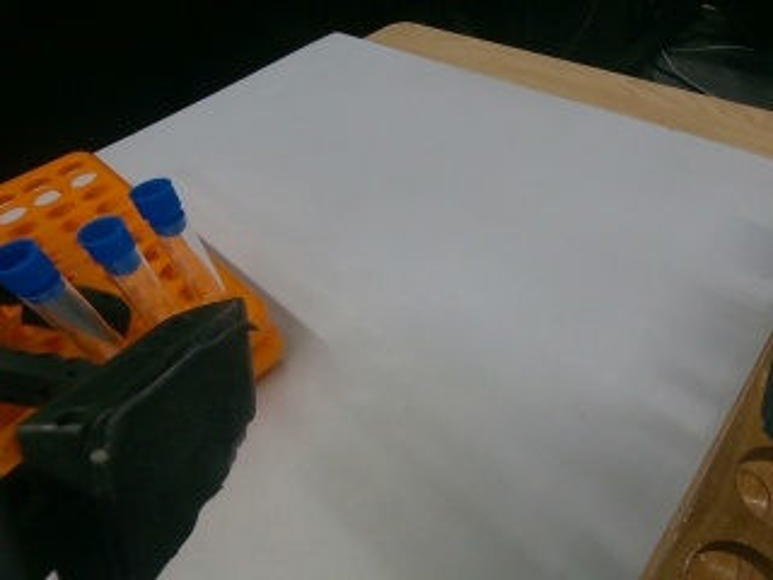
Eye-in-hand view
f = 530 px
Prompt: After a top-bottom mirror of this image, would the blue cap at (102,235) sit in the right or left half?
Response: left

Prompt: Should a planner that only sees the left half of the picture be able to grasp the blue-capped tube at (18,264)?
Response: yes

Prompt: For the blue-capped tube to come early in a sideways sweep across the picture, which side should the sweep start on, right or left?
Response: left

